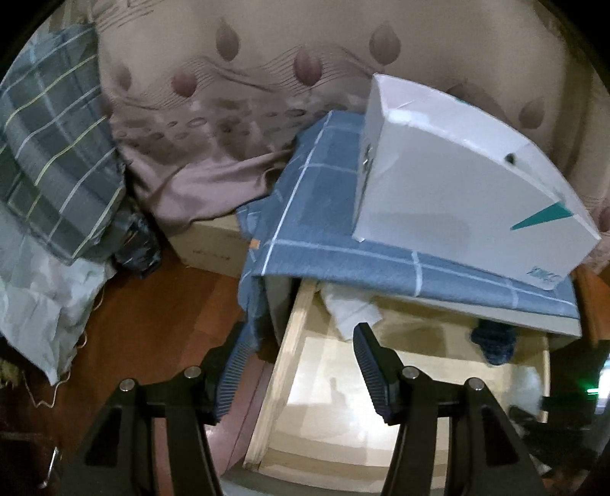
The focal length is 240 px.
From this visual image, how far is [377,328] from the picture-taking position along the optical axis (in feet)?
0.978

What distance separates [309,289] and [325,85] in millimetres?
391

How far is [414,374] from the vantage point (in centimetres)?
7.2

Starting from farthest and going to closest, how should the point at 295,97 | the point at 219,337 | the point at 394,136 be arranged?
1. the point at 219,337
2. the point at 295,97
3. the point at 394,136

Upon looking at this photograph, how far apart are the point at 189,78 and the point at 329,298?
1.698 ft

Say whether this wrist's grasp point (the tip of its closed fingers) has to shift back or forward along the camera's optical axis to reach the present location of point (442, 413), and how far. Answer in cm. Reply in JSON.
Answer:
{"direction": "back", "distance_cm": 6.9}

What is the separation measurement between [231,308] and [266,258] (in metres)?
0.494

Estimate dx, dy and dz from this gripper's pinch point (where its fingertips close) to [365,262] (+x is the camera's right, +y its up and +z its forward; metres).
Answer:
(0.052, 0.036, 0.055)

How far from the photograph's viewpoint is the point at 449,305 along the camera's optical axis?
173mm

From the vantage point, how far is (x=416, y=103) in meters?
0.250

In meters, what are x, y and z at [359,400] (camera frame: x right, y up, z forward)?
(0.071, -0.167, 0.246)

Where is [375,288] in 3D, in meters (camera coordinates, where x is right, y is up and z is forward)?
(0.058, -0.019, 0.177)

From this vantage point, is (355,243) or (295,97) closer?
(355,243)

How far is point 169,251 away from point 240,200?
1.366ft

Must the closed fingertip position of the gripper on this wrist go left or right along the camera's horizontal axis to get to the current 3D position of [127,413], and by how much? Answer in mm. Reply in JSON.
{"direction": "left", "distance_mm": 55}

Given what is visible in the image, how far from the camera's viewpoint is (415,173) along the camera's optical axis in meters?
0.135

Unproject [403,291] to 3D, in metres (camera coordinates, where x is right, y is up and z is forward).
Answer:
(0.081, -0.022, 0.174)

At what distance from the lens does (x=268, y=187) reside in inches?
20.75

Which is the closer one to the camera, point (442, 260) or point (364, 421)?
point (442, 260)

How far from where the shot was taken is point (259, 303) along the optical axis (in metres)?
0.248

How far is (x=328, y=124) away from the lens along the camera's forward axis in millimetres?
343

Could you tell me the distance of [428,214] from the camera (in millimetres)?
159

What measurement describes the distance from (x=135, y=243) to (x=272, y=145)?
490 millimetres

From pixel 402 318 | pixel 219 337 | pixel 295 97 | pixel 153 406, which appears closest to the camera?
pixel 153 406

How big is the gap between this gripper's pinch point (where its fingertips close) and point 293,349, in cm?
9.5

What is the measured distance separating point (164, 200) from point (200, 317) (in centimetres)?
33.7

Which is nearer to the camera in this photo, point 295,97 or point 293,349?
point 293,349
